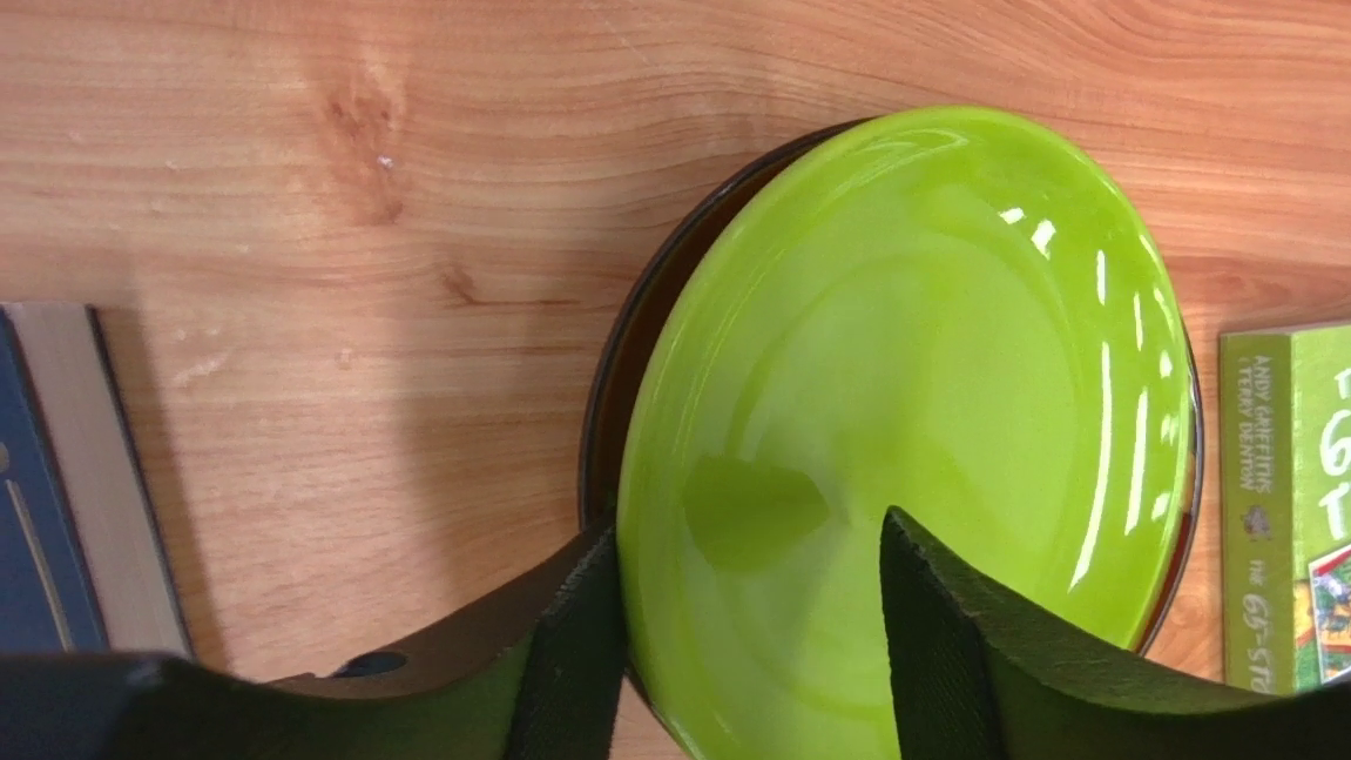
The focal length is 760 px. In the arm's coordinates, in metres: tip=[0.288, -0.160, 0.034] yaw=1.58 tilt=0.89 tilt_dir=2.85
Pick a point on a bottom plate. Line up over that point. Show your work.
Bottom plate: at (602, 424)
Where the gripper would land: (758, 527)
Error right in the image ≈ -0.028 m
Error up in the image ≈ 0.019 m
Image right, in the arm's axes = (cos(yaw), sin(yaw)) = (cos(1.58), sin(1.58)) = (-0.009, 1.000)
Image up, in the arm's axes = (-sin(yaw), cos(yaw)) = (-1.000, -0.009)
Move = error right * image right + error up * image up = -0.028 * (-0.009, 1.000) + 0.019 * (-1.000, -0.009) = (-0.019, -0.028) m
Target = tip + move = (0.288, -0.160) + (-0.019, -0.028) = (0.269, -0.188) m
Length of the move = sqrt((-0.019)^2 + (-0.028)^2) = 0.034 m
Lined up before moving (within 0.02 m)? 0.034 >= 0.02, so no
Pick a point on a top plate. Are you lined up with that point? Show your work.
Top plate: at (918, 441)
Where the gripper would land: (758, 527)
Error right in the image ≈ 0.036 m
Error up in the image ≈ 0.016 m
Image right, in the arm's axes = (cos(yaw), sin(yaw)) = (cos(1.58), sin(1.58)) = (-0.009, 1.000)
Image up, in the arm's axes = (-sin(yaw), cos(yaw)) = (-1.000, -0.009)
Move = error right * image right + error up * image up = 0.036 * (-0.009, 1.000) + 0.016 * (-1.000, -0.009) = (-0.016, 0.036) m
Target = tip + move = (0.288, -0.160) + (-0.016, 0.036) = (0.272, -0.124) m
Length of the move = sqrt((-0.016)^2 + 0.036^2) = 0.039 m
Lined up (within 0.02 m)? 0.039 >= 0.02, so no
